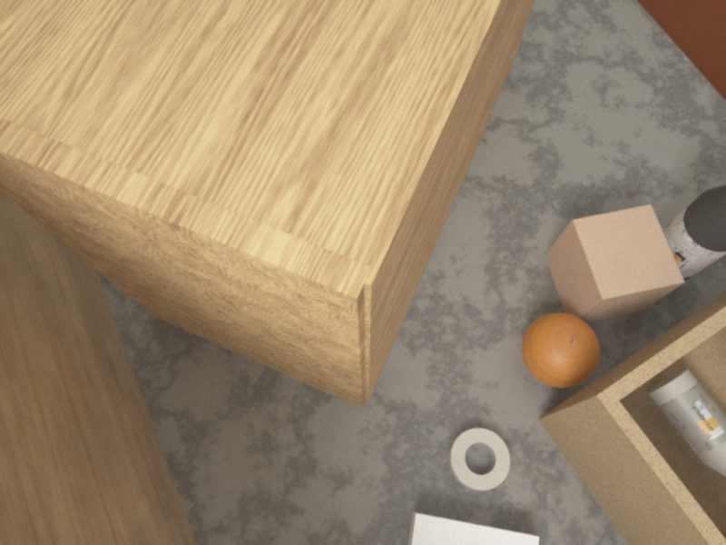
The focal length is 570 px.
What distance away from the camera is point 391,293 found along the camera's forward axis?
0.384 metres

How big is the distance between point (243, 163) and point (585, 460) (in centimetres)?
45.6

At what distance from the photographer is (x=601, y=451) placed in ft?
1.695

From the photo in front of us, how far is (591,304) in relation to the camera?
1.952 ft

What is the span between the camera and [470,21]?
32.3 centimetres

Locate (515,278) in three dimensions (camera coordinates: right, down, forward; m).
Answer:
(0.180, 0.007, 0.682)

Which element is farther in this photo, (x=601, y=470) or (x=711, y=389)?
(x=711, y=389)

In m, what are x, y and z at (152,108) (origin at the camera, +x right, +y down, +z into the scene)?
(-0.112, -0.087, 0.304)

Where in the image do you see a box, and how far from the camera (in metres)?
[613, 263], 0.581 metres

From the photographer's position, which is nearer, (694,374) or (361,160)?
(361,160)

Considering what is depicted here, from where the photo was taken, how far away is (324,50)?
31.7 centimetres

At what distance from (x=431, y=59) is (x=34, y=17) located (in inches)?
8.91

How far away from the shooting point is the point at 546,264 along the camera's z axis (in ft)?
2.256

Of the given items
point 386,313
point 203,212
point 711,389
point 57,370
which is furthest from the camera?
point 711,389

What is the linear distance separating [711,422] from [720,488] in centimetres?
8.0

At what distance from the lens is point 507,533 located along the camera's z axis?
1.790 ft

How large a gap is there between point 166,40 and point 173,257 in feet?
0.405

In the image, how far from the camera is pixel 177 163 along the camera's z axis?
0.292m
